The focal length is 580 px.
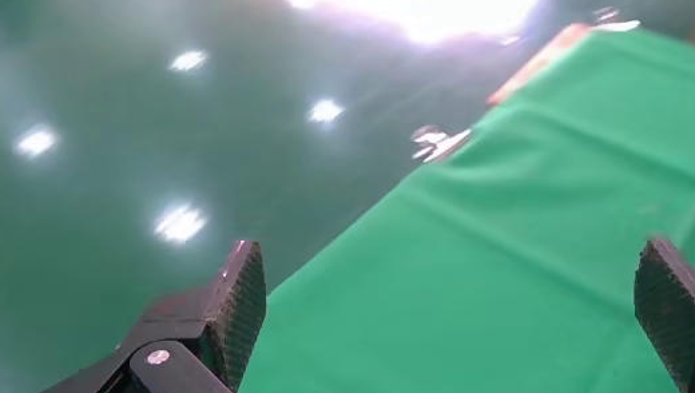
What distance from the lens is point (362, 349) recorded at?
1.859ft

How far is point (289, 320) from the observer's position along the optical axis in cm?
59.3

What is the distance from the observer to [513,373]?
545 mm

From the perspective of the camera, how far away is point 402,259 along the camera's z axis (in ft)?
2.118

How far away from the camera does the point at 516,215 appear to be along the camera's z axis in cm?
69.8

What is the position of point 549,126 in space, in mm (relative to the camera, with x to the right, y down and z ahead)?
(295, -102, 824)

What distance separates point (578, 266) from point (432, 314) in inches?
7.38

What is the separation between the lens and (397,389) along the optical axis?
1.761 ft

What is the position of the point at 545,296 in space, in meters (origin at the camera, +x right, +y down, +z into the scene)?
(0.216, 0.108, 0.609)

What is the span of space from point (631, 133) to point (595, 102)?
81 mm

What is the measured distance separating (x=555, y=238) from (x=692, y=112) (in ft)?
1.246

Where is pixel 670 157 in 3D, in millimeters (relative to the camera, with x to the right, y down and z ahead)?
(456, -57, 777)

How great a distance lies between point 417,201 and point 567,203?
0.192 metres

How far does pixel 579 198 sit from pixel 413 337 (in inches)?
12.04

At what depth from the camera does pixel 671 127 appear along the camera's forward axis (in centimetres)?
82.4

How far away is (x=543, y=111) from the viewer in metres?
0.848

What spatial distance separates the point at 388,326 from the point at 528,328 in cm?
14.6

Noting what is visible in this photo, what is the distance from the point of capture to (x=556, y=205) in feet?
2.333
